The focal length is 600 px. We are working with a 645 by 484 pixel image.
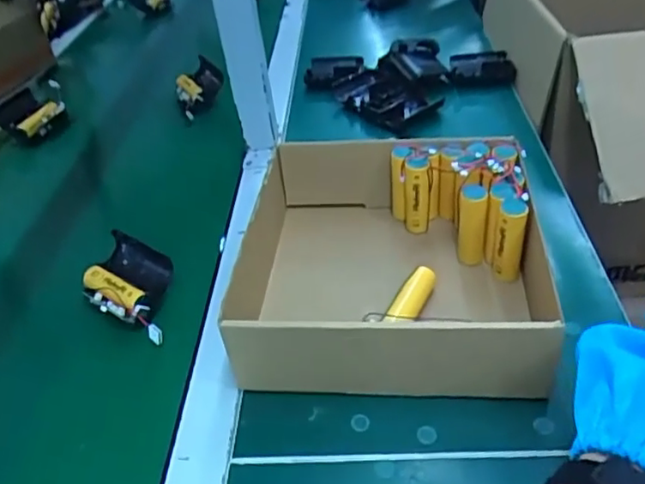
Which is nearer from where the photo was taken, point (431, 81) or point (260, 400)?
point (260, 400)

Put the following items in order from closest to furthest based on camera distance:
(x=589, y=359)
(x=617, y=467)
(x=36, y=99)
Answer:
(x=617, y=467) → (x=589, y=359) → (x=36, y=99)

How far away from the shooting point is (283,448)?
1.348 feet

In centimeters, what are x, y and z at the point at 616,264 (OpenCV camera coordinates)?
(41.2, 3.2, 83.7)

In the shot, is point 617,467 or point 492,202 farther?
point 492,202

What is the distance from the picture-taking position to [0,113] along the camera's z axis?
0.83 metres

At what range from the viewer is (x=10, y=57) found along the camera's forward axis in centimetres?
106.2

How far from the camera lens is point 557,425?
1.317 feet

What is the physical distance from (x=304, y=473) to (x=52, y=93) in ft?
2.38

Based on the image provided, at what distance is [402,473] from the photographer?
38.9 centimetres

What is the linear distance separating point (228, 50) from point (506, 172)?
336mm

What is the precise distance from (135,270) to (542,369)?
347 mm

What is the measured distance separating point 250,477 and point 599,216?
588 mm

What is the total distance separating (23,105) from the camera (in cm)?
85.5

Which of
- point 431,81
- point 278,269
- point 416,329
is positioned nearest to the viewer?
point 416,329

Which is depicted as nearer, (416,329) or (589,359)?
(589,359)

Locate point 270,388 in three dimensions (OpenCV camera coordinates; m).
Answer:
(-0.038, 0.108, 0.443)

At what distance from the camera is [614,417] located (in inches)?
12.28

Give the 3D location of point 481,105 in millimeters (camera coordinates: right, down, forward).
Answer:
(207, -177, 778)

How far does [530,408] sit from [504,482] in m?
0.06

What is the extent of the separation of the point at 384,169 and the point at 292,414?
256 mm

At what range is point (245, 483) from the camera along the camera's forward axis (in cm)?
39.8

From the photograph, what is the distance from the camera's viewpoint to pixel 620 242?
0.81 meters
